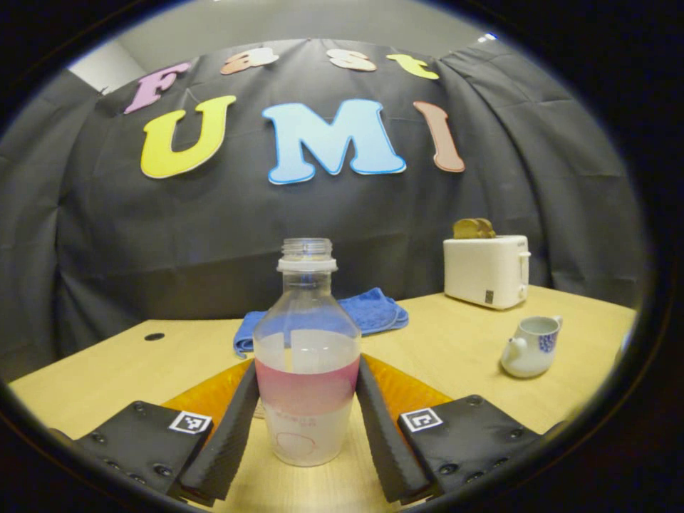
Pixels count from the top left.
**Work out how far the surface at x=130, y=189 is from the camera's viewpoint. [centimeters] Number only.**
45.4

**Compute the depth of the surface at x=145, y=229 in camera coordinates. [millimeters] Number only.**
478

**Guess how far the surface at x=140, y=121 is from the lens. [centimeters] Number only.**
43.6

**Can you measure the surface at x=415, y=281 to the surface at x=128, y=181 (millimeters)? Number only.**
968

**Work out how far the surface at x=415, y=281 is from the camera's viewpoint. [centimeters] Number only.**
62.6

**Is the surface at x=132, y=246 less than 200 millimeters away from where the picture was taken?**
nope

